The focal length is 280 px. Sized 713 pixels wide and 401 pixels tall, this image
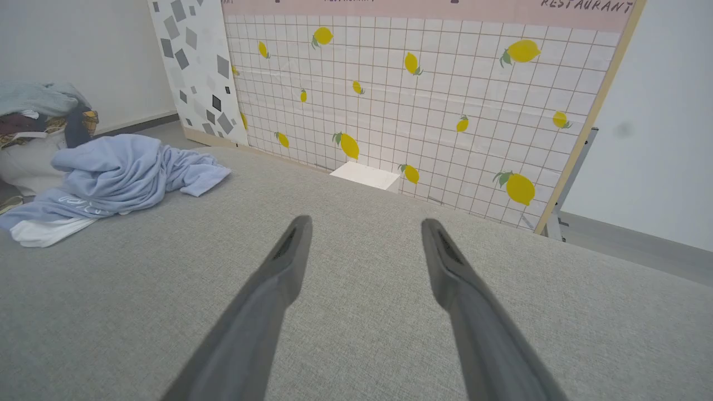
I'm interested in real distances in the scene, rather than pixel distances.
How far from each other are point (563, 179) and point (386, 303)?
2.381ft

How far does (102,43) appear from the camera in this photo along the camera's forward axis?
1400mm

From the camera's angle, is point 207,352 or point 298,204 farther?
point 298,204

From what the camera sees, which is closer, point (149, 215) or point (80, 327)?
point (80, 327)

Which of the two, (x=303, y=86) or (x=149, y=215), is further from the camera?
(x=303, y=86)

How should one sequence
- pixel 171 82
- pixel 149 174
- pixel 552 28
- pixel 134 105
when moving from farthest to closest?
pixel 134 105, pixel 171 82, pixel 552 28, pixel 149 174

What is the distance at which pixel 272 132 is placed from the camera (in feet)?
3.985

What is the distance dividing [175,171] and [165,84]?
5.884 feet

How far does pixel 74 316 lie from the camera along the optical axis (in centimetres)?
24.8

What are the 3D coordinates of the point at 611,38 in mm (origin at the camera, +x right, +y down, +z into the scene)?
(548, -349, 570)

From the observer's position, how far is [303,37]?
0.927 meters

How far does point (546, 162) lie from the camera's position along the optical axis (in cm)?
74.2

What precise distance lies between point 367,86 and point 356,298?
782 mm

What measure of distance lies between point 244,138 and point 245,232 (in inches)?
44.07

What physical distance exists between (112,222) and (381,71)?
30.24 inches

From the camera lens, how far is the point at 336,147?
107.4cm

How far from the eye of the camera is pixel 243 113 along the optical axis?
125.0 cm

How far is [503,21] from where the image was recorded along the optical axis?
0.651m

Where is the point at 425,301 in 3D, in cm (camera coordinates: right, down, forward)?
(6.6, 10.0, 26.8)

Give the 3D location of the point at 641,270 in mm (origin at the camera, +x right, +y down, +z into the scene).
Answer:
(352, 89, 329)

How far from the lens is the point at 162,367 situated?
0.214 metres

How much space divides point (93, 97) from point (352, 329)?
2.006m

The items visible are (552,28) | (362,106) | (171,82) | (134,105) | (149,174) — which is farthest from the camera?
(134,105)
